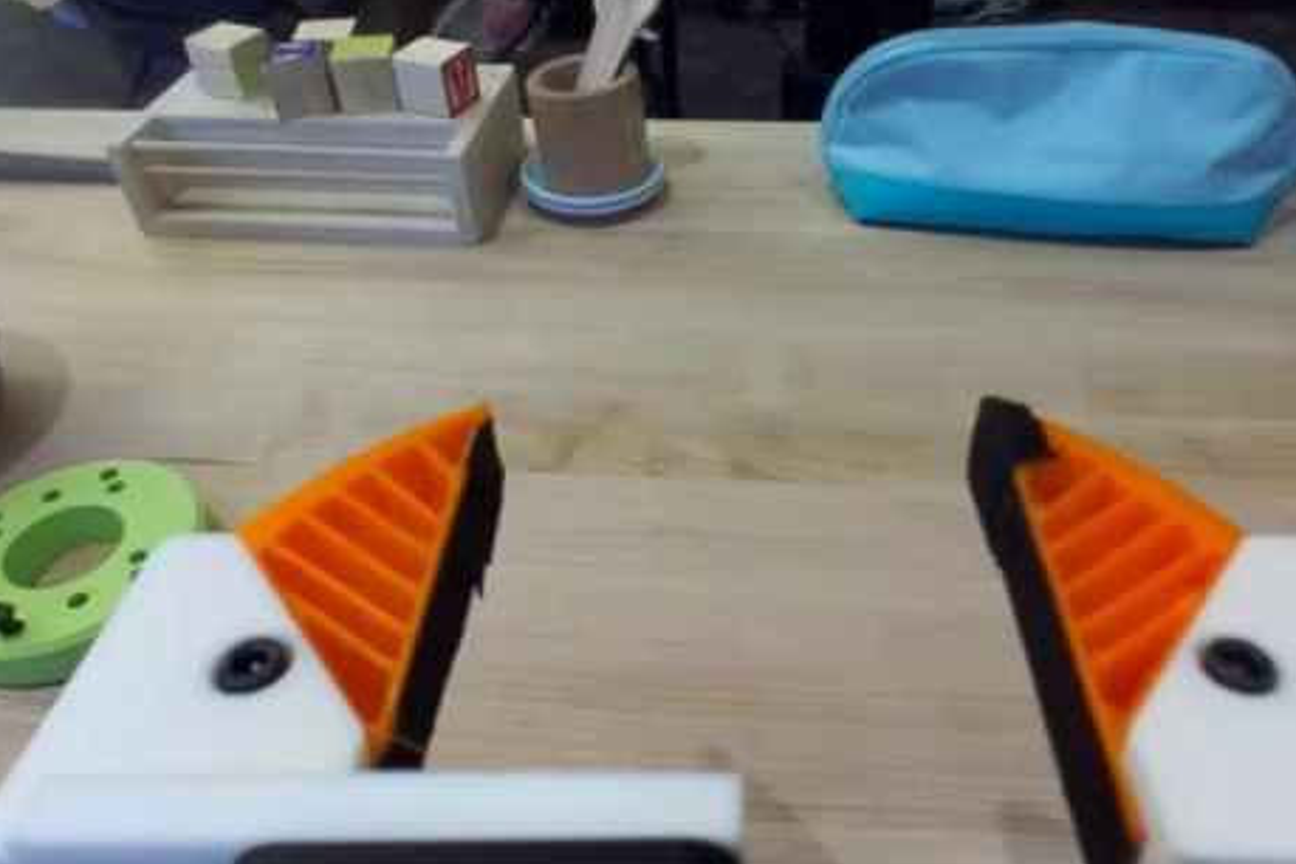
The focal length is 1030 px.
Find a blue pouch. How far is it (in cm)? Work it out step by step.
Position in the image: (1080, 134)
Edges: (1064, 237), (1072, 22)
Span in pixels = sqrt((1072 - 1064)^2 + (237 - 22)^2) = 215 px
Real span ≈ 10.2 cm
Depth = focal length * real span / span in pixels = 1030 * 10.2 / 215 = 48.9 cm
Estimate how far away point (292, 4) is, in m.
1.967
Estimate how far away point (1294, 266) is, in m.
0.508
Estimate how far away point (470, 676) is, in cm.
33.4
